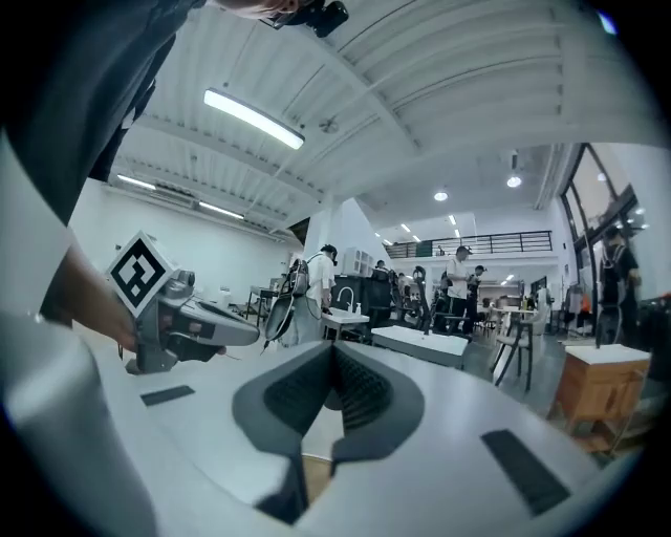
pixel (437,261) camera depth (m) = 5.73
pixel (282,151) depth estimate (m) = 1.94
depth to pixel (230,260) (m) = 4.34
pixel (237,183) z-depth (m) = 2.71
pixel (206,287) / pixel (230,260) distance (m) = 1.10
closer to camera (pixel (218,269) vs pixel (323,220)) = pixel (323,220)
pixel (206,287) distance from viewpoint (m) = 3.84
